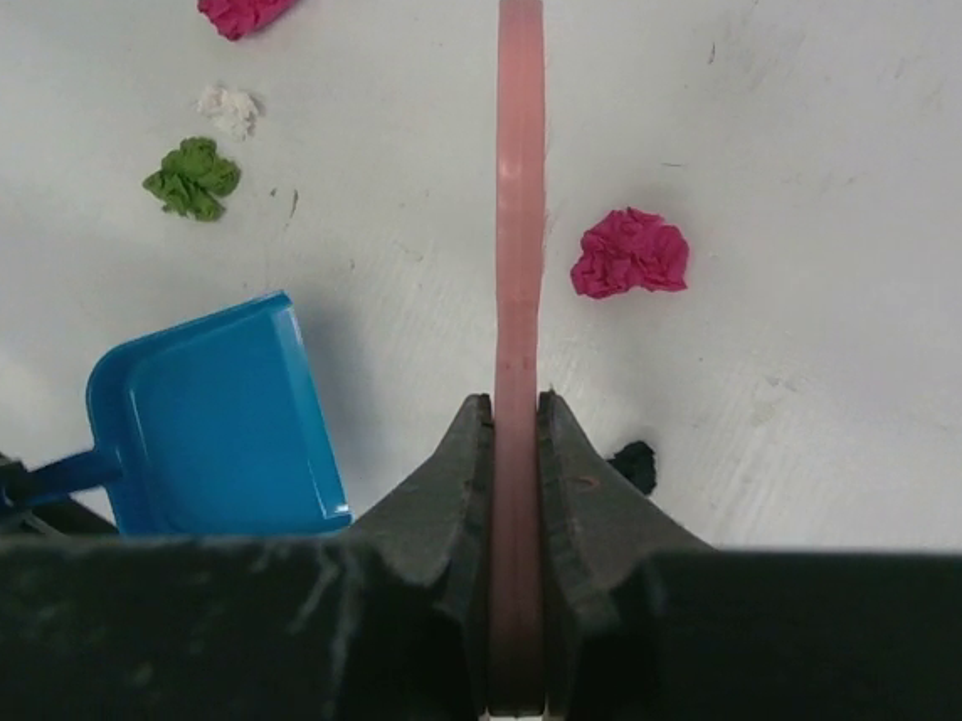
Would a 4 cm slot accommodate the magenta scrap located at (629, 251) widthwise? No
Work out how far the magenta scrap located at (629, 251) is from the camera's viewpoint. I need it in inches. 15.0 in
